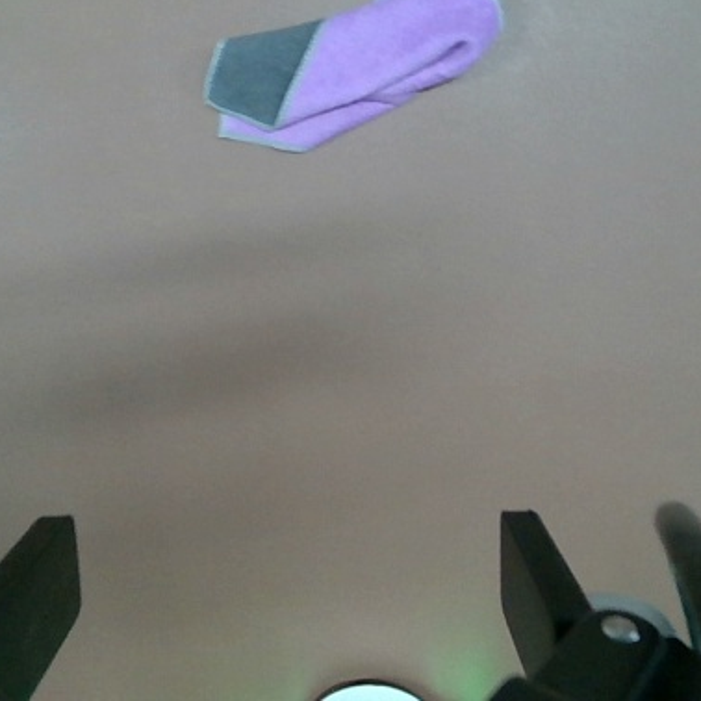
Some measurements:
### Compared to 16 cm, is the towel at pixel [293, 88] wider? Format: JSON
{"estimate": false}

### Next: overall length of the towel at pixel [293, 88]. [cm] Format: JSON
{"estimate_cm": 23.7}

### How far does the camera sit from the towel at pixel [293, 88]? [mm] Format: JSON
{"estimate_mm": 578}

